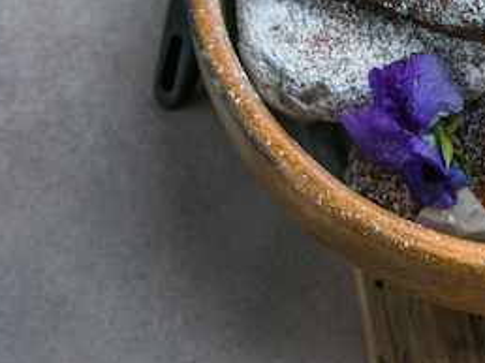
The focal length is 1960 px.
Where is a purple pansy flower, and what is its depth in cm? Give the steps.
Location: (412, 126)
Edges: (395, 63), (435, 205)
Size in the image = √((435 − 395)² + (205 − 63)²) = 148 px
True size ≈ 4.8 cm
Depth = focal length × true size ÷ size in the image = 1960 × 4.8 ÷ 148 = 63.6 cm
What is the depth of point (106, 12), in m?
0.875
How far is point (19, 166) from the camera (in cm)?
84.5
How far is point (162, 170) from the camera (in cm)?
84.1
